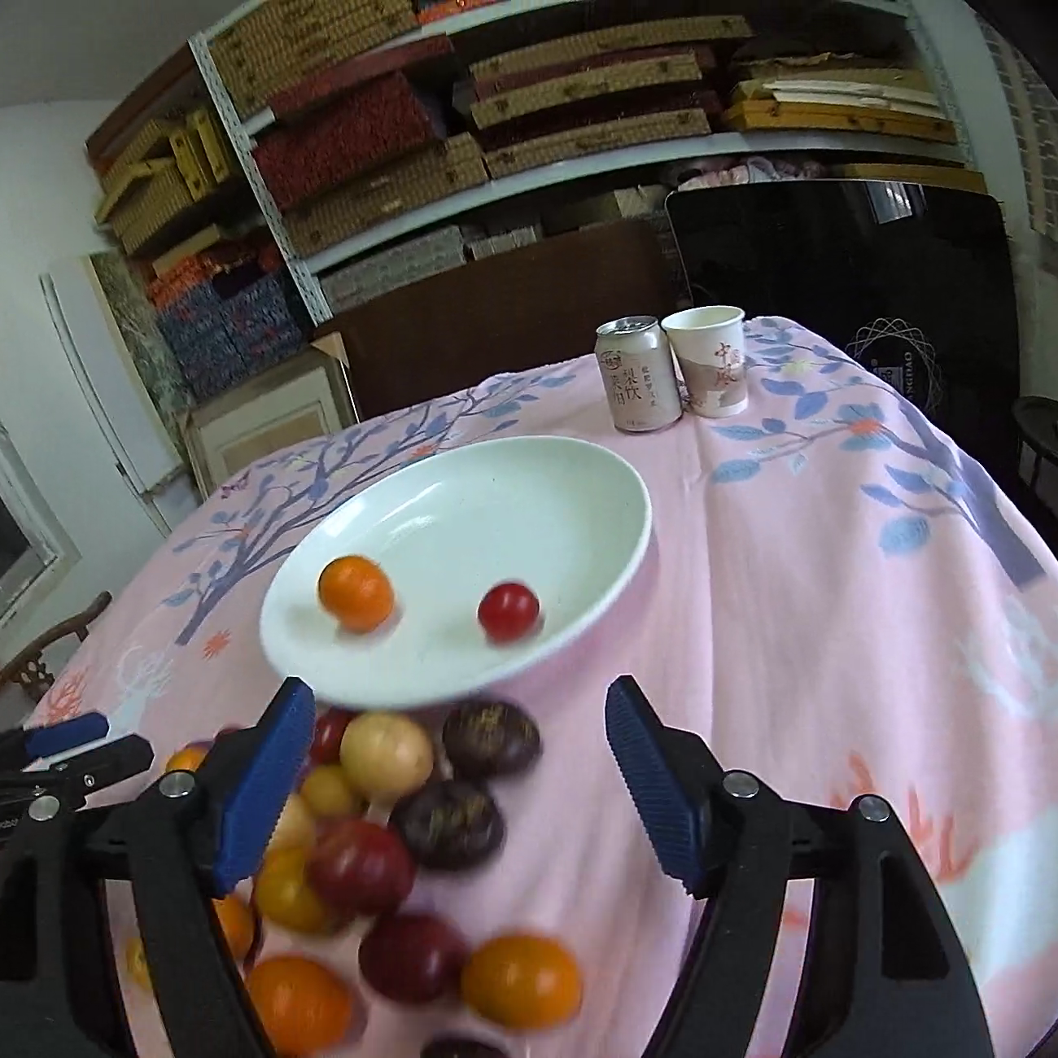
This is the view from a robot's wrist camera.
Would the paper cup sit on the right once the photo is rotated through 180 degrees?
No.
If a robot used the paper cup's position as its estimate of where the small glossy red tomato near (x=509, y=611) is, which way would that estimate be off in the image, left or right?
Right.
